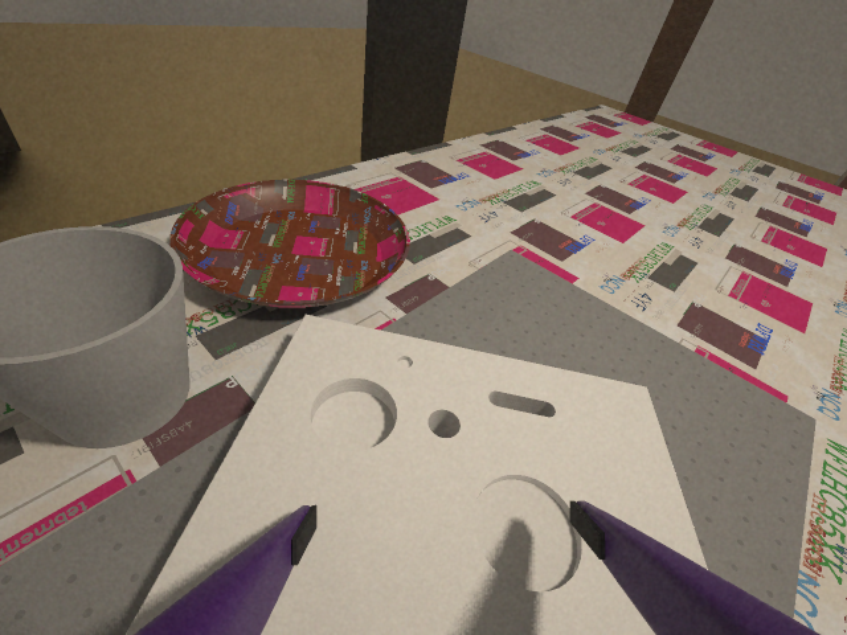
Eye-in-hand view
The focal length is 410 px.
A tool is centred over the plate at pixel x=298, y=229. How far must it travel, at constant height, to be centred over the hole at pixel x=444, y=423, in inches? 8 in
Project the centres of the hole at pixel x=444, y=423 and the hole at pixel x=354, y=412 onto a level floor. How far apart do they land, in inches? 2 in
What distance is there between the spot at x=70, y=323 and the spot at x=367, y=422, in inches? 7 in
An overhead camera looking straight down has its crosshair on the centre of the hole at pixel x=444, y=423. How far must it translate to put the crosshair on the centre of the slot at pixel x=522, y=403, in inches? 2 in
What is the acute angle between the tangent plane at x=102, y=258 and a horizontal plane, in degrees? 80°
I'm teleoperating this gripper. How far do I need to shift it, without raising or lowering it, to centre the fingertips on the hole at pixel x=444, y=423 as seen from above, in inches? 2 in
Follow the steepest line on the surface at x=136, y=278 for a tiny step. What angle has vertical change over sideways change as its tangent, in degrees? 80°
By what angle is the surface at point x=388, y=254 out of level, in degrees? 38°
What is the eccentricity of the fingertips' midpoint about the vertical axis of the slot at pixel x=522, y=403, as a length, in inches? 3 in
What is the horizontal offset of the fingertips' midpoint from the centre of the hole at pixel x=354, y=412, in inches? 3 in
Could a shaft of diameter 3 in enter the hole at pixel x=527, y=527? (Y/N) N
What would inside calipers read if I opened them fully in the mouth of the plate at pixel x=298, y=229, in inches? 7 in
